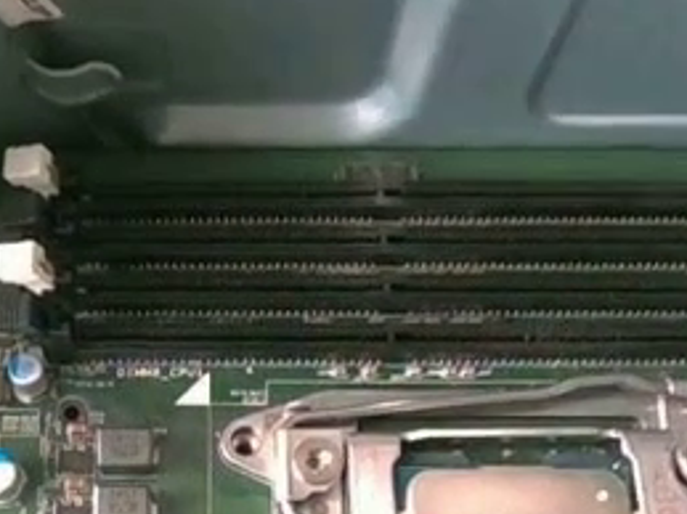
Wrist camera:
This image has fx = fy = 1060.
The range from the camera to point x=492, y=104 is 21.4 cm.
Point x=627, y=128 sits 22.4 cm from the camera.
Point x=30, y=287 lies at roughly 18.7 cm from the camera.
